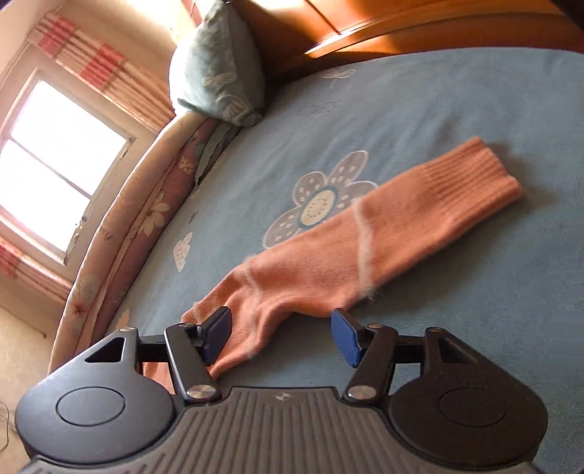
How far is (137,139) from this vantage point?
1.983 meters

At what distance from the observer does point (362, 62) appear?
15.88 inches

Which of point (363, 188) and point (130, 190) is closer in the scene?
point (363, 188)

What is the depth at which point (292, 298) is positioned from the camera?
211 millimetres

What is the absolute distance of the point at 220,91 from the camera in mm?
616

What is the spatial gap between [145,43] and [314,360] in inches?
102.51

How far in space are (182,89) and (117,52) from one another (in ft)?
5.353

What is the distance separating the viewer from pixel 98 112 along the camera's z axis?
1748 millimetres

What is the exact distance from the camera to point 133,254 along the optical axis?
830mm

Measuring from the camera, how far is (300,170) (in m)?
0.361

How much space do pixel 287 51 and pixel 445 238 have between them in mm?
632

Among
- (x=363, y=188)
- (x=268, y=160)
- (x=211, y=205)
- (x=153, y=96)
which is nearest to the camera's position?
(x=363, y=188)

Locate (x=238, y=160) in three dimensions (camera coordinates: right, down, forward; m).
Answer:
(-0.103, -0.209, 0.602)

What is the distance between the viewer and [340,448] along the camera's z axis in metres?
0.041

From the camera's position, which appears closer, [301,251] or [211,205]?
[301,251]

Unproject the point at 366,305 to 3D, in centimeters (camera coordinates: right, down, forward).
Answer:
(5.8, 3.8, 18.0)

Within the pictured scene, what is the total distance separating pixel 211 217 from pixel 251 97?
14.04 inches

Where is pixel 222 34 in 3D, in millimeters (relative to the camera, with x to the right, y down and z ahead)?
(-149, -536, 502)

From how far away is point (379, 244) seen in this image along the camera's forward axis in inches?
7.36

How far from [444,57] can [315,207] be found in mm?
277

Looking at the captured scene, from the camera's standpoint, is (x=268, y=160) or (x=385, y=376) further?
(x=268, y=160)

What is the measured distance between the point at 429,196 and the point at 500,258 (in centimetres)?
6.9

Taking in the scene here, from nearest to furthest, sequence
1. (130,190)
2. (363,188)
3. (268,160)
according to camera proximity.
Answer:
(363,188), (268,160), (130,190)
